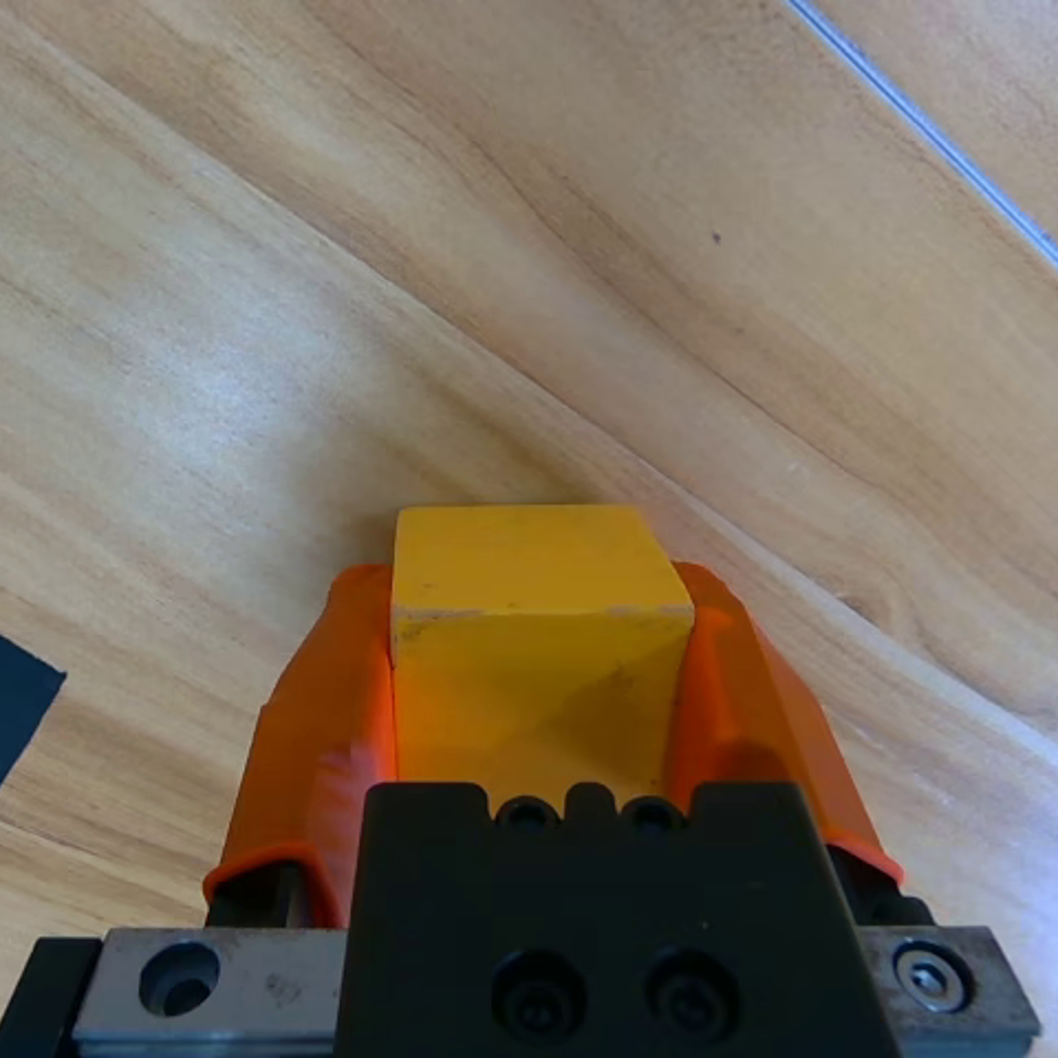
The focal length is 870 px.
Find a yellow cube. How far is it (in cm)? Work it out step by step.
Position in the image: (543, 618)
Opposite edges: (395, 660), (682, 655)
Size in the image = √((682 - 395)² + (660 - 655)²) = 287 px
Actual size ≈ 4.0 cm
Distance = focal length × actual size / size in the image = 870 × 4.0 / 287 = 12.1 cm
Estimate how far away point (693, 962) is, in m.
0.07
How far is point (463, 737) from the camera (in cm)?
12.7
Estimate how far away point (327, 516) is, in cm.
14.5
